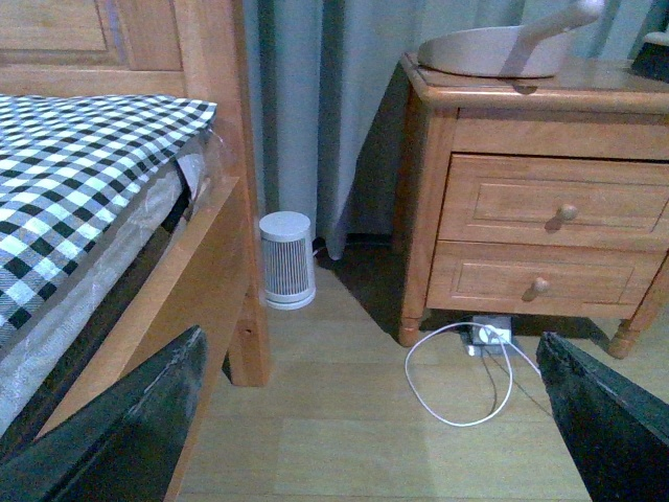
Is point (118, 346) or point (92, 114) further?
point (92, 114)

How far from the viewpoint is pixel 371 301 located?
99.9 centimetres

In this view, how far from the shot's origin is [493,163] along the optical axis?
612mm

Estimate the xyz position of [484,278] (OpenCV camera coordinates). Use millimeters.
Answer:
(263, 38, 727)

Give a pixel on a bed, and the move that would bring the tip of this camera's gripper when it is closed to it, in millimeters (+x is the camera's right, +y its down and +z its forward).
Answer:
(85,157), offset (-180, -90, 183)

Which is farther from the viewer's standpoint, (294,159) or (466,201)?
(294,159)

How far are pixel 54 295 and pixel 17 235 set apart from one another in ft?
0.128

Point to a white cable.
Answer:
(460, 392)

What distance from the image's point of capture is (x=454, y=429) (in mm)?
705

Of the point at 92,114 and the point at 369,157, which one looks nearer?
the point at 92,114

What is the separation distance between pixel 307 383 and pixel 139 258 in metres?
0.528

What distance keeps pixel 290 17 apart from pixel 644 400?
2.810 ft

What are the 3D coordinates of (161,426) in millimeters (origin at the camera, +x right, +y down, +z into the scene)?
(-34, 33, 82)

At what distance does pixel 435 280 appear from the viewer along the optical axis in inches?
29.06

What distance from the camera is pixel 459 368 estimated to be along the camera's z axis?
818 millimetres

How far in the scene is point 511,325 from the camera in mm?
895

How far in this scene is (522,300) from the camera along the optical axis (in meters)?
0.741

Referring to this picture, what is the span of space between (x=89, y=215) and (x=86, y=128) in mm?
127

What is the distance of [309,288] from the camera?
3.194 ft
